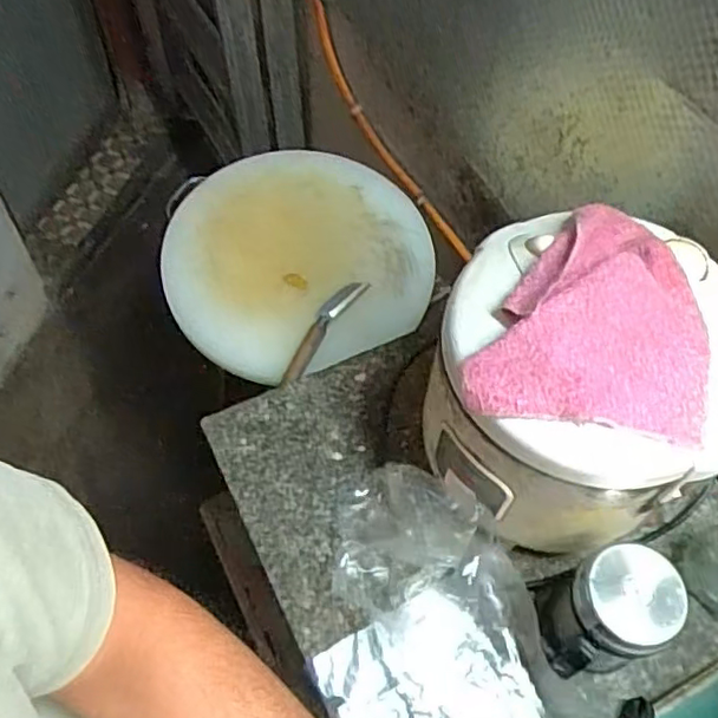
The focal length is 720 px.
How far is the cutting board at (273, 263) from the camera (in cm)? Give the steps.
Opposite edges: (158, 266), (435, 266)
Real size: about 37.8 cm
Size in the image = 435 - 158 = 277 px
Depth = focal length * real size / size in the image = 720 * 37.8 / 277 = 98.3 cm
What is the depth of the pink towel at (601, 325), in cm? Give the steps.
Opposite edges: (462, 368), (710, 366)
Real size: about 19.4 cm
Size in the image = sqrt((710 - 462)^2 + (368 - 366)^2) = 248 px
Depth = focal length * real size / size in the image = 720 * 19.4 / 248 = 56.3 cm
